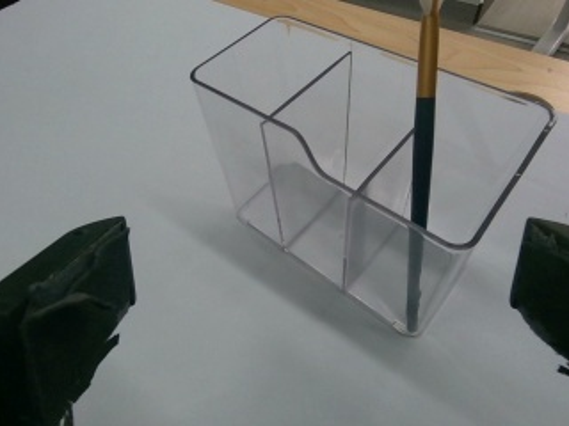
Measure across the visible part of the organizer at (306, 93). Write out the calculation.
Physical span: about 11.2 cm
Edges: (281, 246), (398, 56)
Apparent span = sqrt((398 - 281)^2 + (246 - 56)^2) = 223 px
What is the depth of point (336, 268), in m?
0.19
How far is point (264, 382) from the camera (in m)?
0.18
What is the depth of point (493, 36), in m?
1.41
